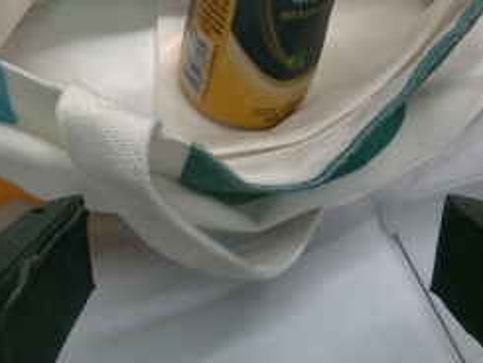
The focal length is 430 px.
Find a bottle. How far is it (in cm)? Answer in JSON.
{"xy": [261, 36], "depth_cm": 15.0}
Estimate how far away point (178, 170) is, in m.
0.11
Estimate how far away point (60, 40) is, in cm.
20.3
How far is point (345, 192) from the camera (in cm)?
14.9
